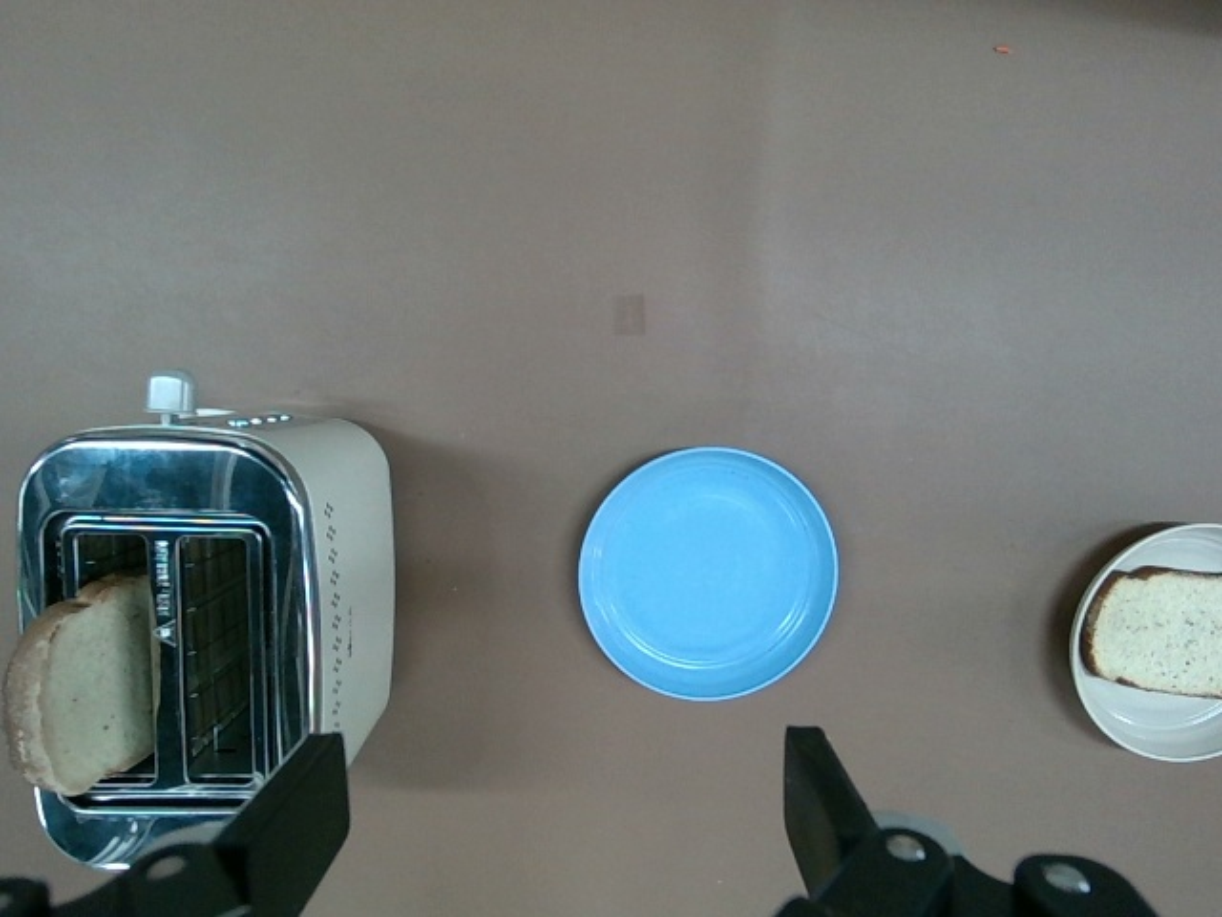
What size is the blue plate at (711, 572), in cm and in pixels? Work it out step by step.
Physical size ~ 19.8 cm
Edges: (579, 574), (837, 574)
Size in pixels = 837 - 579 = 258 px
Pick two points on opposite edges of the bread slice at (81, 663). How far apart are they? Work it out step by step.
Physical size ~ 10.1 cm
Edges: (81, 591), (81, 791)
Size in pixels = 791 - 591 = 200 px
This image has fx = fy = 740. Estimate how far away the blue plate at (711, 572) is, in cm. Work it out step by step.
Depth = focal length * physical size / size in pixels = 740 * 19.8 / 258 = 56.8 cm
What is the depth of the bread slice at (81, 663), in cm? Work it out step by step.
Depth = focal length * physical size / size in pixels = 740 * 10.1 / 200 = 37.4 cm
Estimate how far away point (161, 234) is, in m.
0.538
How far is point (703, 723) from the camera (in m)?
0.602
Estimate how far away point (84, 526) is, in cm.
38.2
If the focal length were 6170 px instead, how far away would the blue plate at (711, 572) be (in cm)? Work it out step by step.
Depth = focal length * physical size / size in pixels = 6170 * 19.8 / 258 = 473.5 cm
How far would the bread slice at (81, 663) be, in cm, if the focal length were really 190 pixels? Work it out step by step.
Depth = focal length * physical size / size in pixels = 190 * 10.1 / 200 = 9.6 cm
